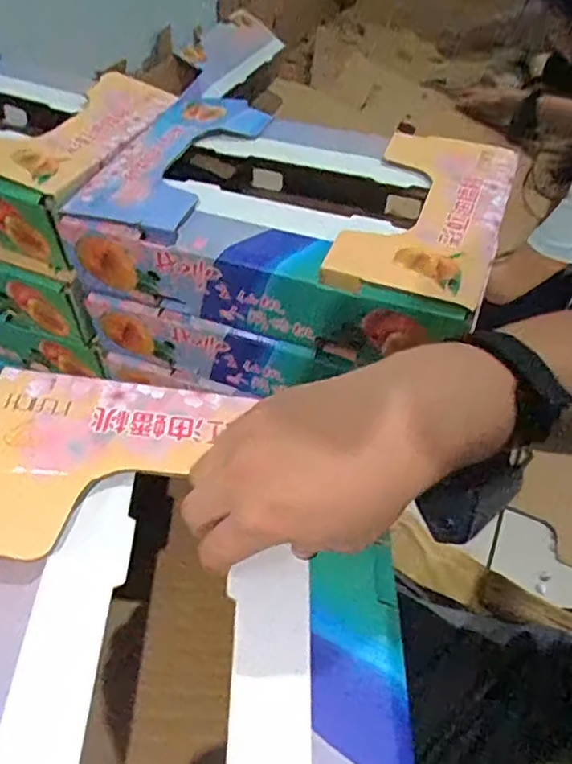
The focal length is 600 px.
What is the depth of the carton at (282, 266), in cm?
61.9
